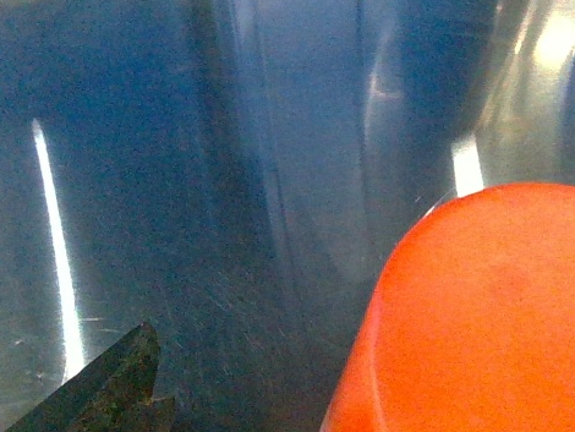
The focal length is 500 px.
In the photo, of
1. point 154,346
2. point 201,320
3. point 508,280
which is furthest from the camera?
point 201,320

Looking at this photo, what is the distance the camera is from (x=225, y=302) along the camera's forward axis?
0.441 feet

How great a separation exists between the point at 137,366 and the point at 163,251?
0.07 m

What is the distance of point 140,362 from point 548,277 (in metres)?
0.07

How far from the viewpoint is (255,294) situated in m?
0.14

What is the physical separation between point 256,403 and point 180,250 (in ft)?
0.18

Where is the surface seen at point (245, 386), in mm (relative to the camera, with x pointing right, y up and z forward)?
(-10, -40, 116)

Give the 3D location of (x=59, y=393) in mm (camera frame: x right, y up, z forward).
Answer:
(-34, -27, 75)

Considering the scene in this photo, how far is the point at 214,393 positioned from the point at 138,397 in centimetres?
3.4

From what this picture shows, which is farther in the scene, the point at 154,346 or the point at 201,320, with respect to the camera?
the point at 201,320

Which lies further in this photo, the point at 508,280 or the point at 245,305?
the point at 245,305

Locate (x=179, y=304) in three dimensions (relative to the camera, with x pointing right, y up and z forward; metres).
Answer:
(-0.029, -0.024, 0.135)

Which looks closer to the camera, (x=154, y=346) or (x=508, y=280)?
(x=508, y=280)

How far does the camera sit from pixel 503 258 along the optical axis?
0.06 metres

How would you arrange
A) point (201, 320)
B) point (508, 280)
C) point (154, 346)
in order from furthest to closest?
point (201, 320) → point (154, 346) → point (508, 280)

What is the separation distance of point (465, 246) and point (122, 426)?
0.06 metres

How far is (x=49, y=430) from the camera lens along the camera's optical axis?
6.7cm

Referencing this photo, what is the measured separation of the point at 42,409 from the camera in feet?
0.24

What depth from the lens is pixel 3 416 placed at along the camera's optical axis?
114mm

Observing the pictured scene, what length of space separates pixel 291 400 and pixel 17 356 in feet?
0.23

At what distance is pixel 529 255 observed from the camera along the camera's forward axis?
61 mm

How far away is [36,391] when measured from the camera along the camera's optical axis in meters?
0.12

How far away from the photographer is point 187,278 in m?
0.14
